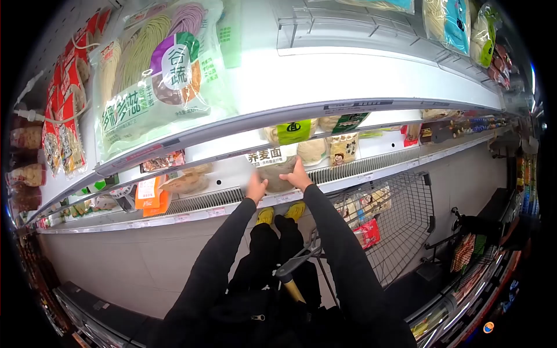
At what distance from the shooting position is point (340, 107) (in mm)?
182

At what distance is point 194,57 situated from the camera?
0.139 metres

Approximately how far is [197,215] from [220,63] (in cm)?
86.4

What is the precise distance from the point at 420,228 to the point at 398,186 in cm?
29.6

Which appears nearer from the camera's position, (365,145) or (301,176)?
(301,176)

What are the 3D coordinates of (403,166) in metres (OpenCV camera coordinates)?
(0.745, -0.046, 0.887)

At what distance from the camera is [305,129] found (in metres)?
0.412

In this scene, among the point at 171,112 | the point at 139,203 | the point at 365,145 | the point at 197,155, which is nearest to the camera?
the point at 171,112

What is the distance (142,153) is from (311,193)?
432 mm

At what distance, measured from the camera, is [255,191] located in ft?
1.825

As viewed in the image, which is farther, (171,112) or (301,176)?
(301,176)

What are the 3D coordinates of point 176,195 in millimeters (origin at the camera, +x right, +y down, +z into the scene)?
(-535, 111, 812)

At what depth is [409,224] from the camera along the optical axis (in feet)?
2.870

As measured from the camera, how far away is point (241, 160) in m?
0.844

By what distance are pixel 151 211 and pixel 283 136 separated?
69.3 cm

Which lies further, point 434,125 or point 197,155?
point 434,125

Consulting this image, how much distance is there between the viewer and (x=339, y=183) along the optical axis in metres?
0.889

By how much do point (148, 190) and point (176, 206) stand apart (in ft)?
0.788

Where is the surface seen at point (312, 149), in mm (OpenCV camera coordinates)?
(144, -105, 774)

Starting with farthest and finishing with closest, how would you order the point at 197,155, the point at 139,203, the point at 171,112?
the point at 139,203
the point at 197,155
the point at 171,112

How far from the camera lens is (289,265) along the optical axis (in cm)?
39.1

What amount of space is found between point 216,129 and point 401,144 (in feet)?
3.462

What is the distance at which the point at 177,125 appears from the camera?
0.165m
